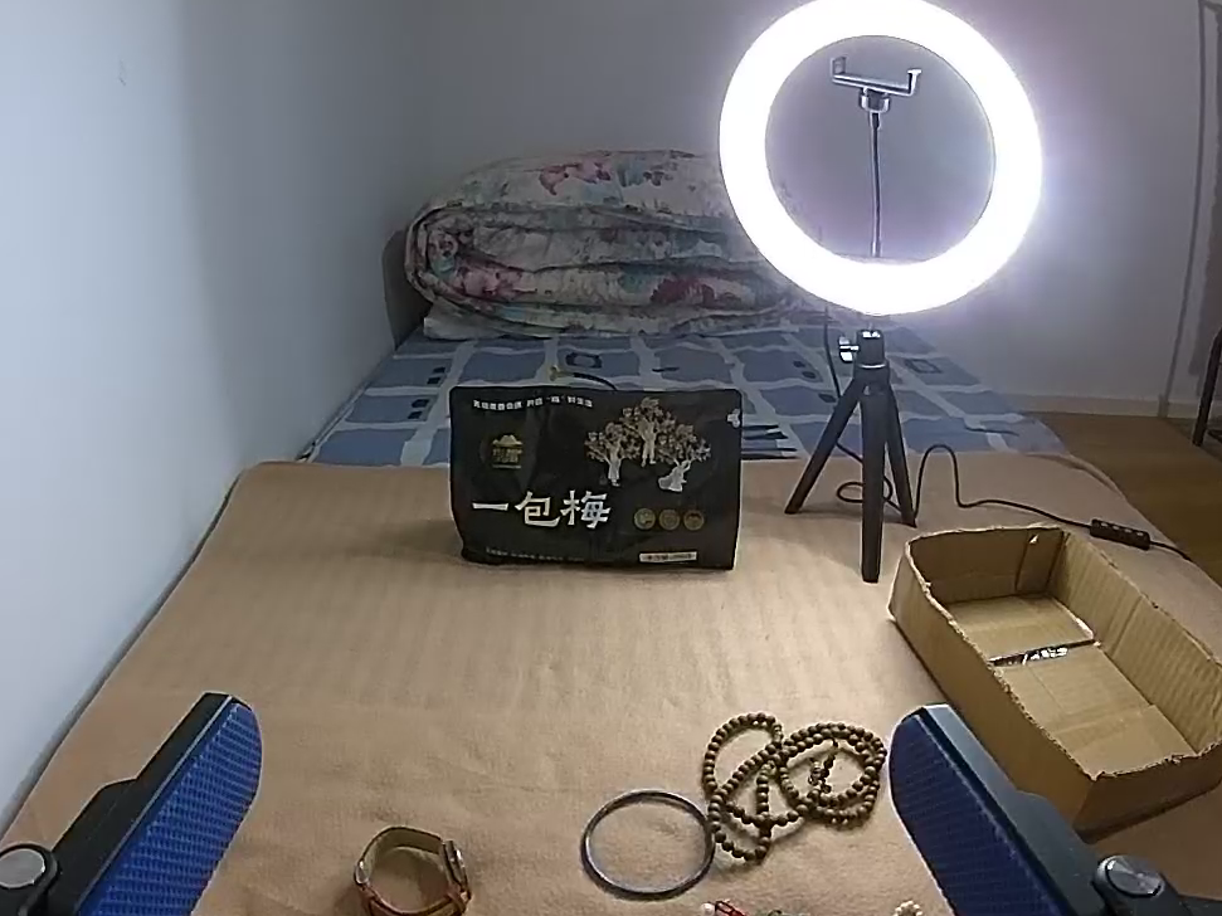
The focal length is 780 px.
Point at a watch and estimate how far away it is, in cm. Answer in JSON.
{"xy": [417, 880], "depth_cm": 35.5}
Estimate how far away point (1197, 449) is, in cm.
164.4
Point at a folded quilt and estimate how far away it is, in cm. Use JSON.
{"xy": [590, 247], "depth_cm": 130.8}
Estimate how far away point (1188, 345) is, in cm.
178.2
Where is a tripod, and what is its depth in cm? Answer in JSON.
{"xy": [872, 407], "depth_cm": 60.6}
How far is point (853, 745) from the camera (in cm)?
42.5
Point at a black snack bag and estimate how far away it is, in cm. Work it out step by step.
Location: (597, 480)
Edge pixels: (449, 472), (740, 479)
Apparent size = sqrt((740 - 449)^2 + (479 - 472)^2) = 291 px
True size: about 23.3 cm
Depth = focal length * true size / apparent size = 780 * 23.3 / 291 = 62.5 cm
